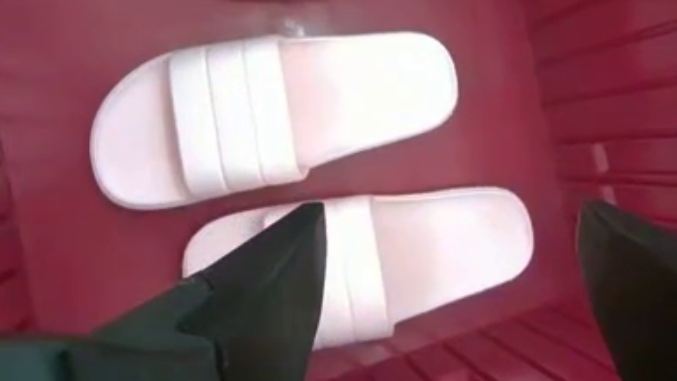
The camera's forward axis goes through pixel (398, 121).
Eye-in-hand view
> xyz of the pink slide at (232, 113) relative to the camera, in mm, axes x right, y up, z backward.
[-105, 6, -353]
